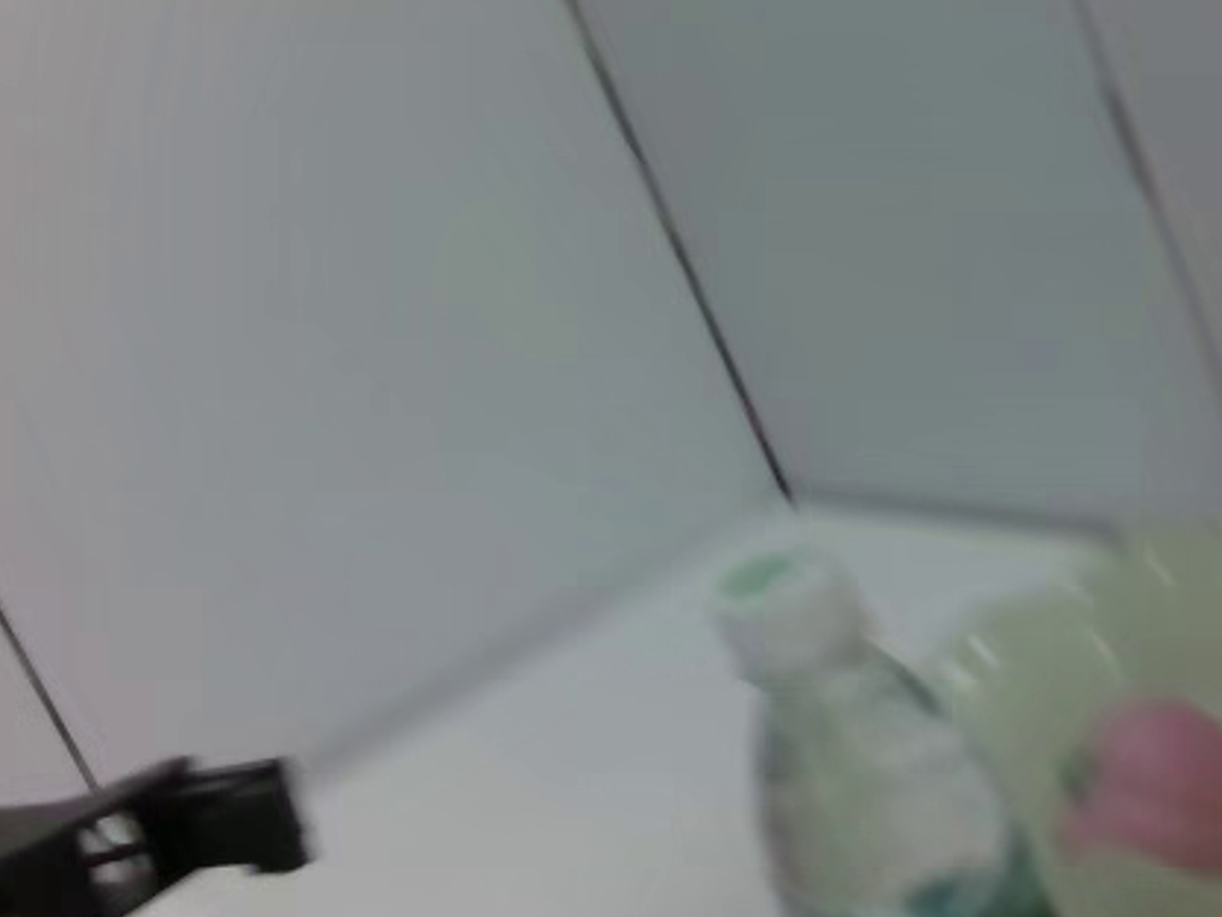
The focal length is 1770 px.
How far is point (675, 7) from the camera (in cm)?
92.3
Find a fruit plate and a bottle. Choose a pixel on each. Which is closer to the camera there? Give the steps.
Fruit plate: pixel (1211, 610), depth: about 63.2 cm
Bottle: pixel (892, 836), depth: about 39.6 cm
Compare the depths: 39.6 < 63.2
Closer: bottle
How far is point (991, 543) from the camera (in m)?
0.891
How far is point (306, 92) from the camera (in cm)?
94.5
